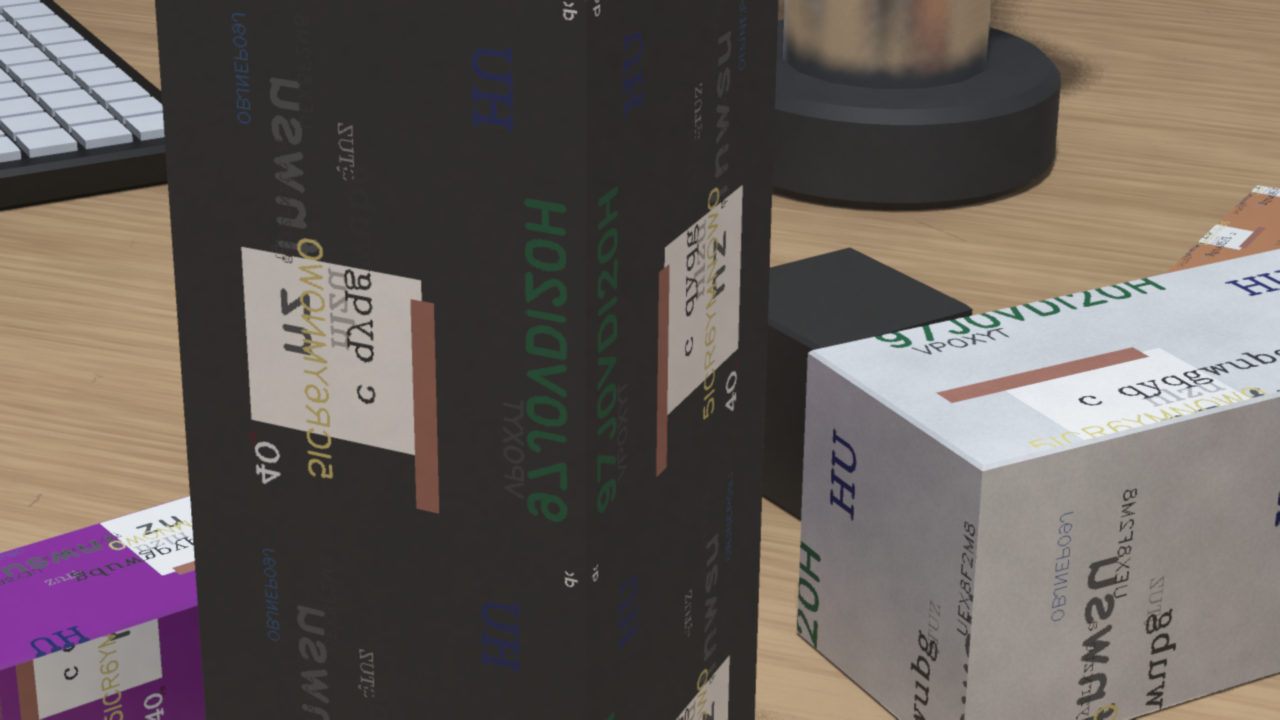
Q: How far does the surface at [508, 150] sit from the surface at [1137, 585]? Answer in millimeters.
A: 221 millimeters
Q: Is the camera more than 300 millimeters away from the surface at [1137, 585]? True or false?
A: true
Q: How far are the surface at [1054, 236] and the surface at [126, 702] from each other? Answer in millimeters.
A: 402 millimeters
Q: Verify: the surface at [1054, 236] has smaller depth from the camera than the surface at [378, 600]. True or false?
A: false
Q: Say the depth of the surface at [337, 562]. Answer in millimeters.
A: 407 millimeters
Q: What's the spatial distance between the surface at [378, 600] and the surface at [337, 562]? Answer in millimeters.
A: 9 millimeters
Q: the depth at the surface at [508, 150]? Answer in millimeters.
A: 365 millimeters
